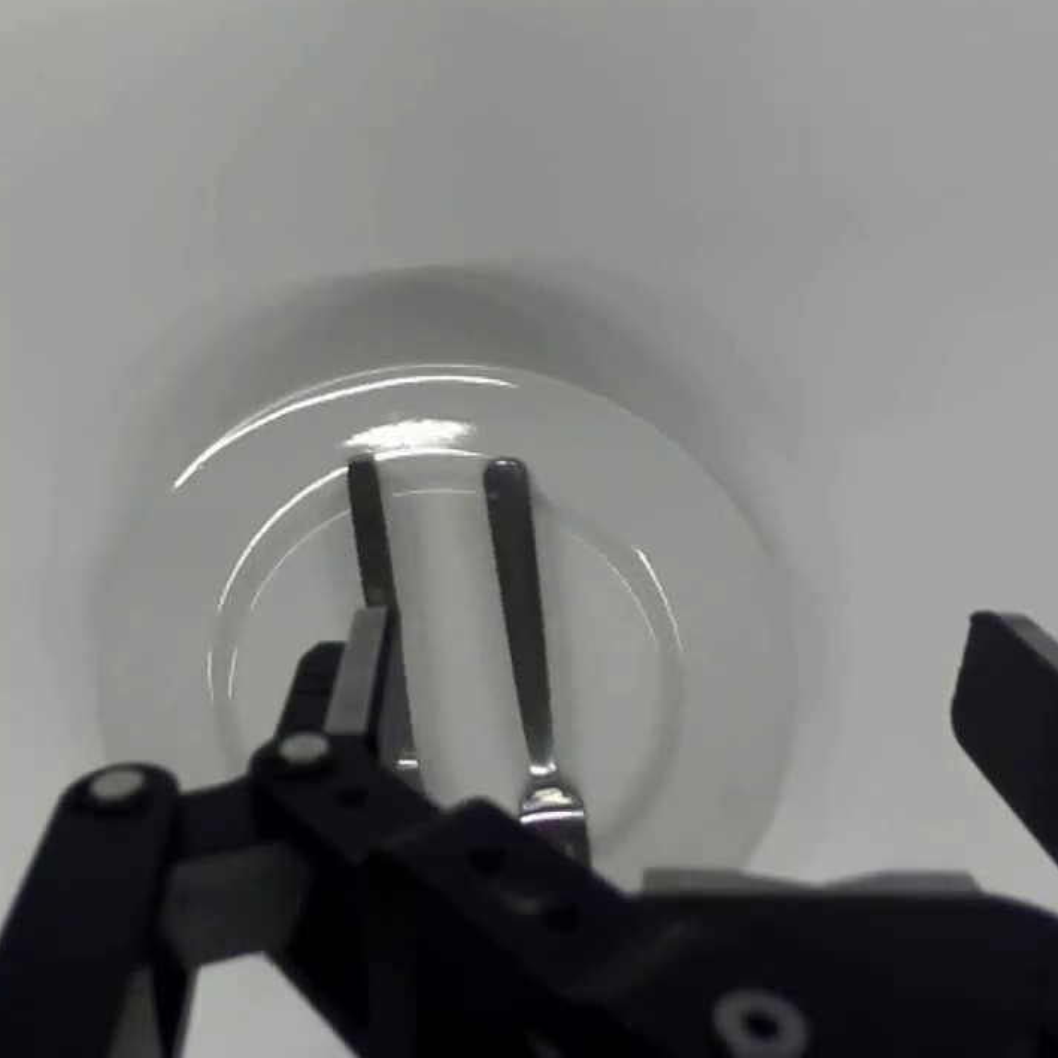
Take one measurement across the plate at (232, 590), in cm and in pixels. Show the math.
Physical size ≈ 24.2 cm
Edge pixels: (139, 527), (795, 677)
Apparent size = √((795 - 139)² + (677 - 527)²) = 673 px
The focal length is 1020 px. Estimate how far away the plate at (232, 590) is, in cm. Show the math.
Distance from the camera = focal length · physical size / apparent size = 1020 · 24.2 / 673 = 36.7 cm
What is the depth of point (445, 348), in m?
0.365
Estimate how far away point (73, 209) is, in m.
0.358
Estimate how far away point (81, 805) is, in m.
0.106
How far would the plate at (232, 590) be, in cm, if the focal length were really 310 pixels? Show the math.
Distance from the camera = focal length · physical size / apparent size = 310 · 24.2 / 673 = 11.1 cm
